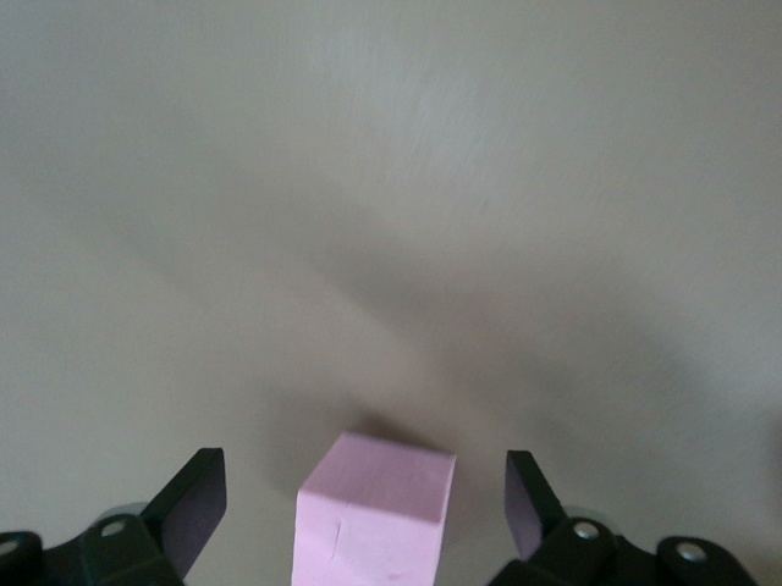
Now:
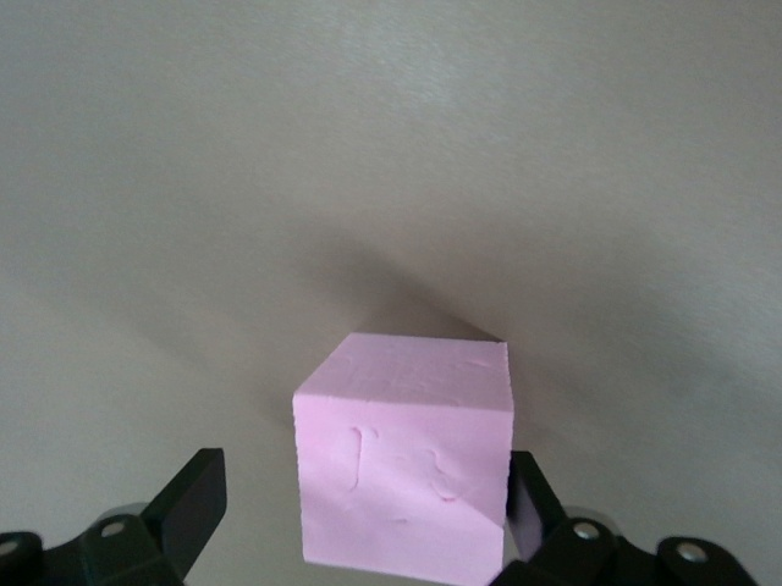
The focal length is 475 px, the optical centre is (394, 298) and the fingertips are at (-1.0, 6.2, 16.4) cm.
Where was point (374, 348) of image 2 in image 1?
[358, 452]
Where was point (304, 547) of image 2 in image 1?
out of view
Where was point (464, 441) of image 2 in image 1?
[408, 540]
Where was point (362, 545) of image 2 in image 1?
out of view
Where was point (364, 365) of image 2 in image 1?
[349, 469]
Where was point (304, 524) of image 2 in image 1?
[294, 576]
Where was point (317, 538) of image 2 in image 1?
out of view
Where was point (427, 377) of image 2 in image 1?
[390, 486]
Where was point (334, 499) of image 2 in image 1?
[317, 564]
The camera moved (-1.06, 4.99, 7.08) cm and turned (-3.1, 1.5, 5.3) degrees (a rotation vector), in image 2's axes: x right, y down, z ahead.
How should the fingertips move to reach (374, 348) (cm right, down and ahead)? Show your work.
In image 1: (358, 452)
Lens distortion: small
With the camera's turn undone = (358, 452) rotated by (3.1, -1.5, -5.3) degrees = (359, 428)
Shift in y = 428 - 348 = 80 px
Pixels from centre = 428 - 298 = 130 px
Depth = (focal length * move down - pixels from centre * move ahead) / shift = (475 * 4.99 - 130 * 7.08) / 80 = (2370.25 - 920.4) / 80 = 1449.85 / 80 = 18.1 cm
Right of the camera = (x - centre x) * depth / focal length = (374 - 394) * 18.1 / 475 = -0.8 cm
Down from the camera = (y - centre y) * depth / focal length = (348 - 298) * 18.1 / 475 = 1.9 cm
Offset = (right, down, depth) - fingertips = (-0.8, 1.9, 18.1) - (-1.0, 6.2, 16.4) = (0.2, -4.3, 1.7) cm
Would the fingertips close on that exact spot? no
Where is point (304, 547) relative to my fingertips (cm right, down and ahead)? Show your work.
In image 1: out of view, so can't triangulate
Estimated depth ≈ 15.0 cm
Right of the camera = (x - centre x) * depth / focal length = (304 - 394) * 15.0 / 475 = -2.8 cm
Down from the camera = (y - centre y) * depth / focal length = (547 - 298) * 15.0 / 475 = 7.9 cm
Offset = (right, down, depth) - fingertips = (-2.8, 7.9, 15.0) - (-1.0, 6.2, 16.4) = (-1.8, 1.7, -1.4) cm
Would the fingertips close on that exact spot? maybe
